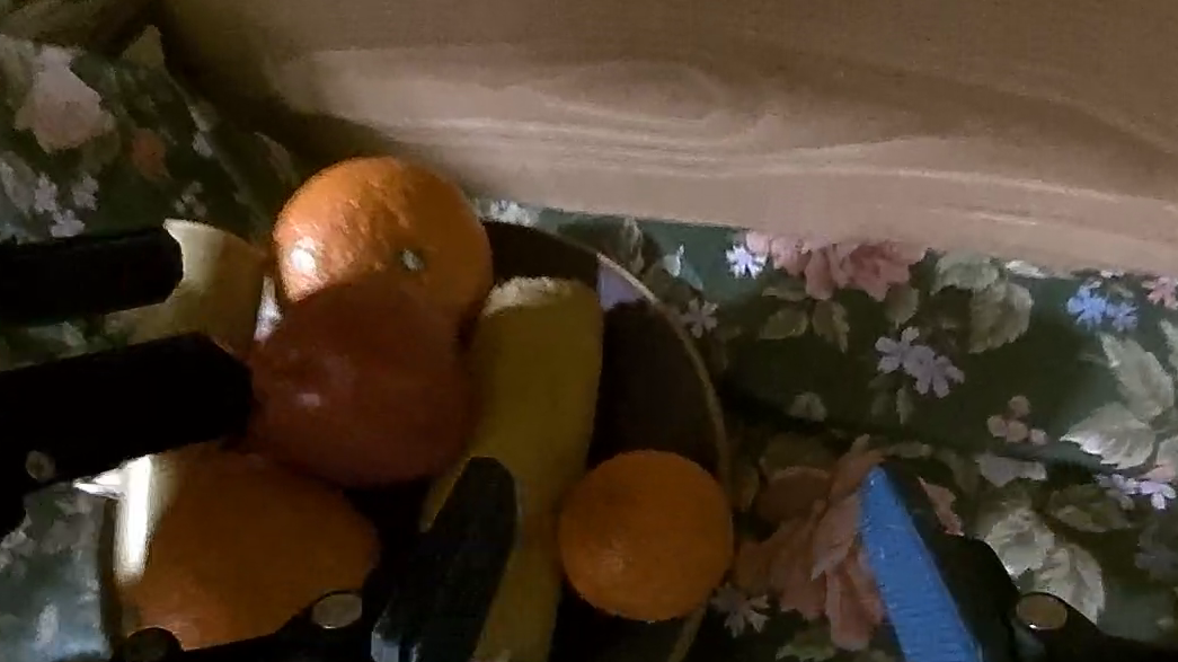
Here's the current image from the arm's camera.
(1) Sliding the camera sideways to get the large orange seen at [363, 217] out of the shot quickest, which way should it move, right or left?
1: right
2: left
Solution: 1: right
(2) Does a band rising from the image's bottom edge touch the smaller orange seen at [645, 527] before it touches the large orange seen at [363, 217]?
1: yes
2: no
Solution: 1: yes
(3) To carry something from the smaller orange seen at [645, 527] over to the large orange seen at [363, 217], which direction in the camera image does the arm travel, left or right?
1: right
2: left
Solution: 2: left
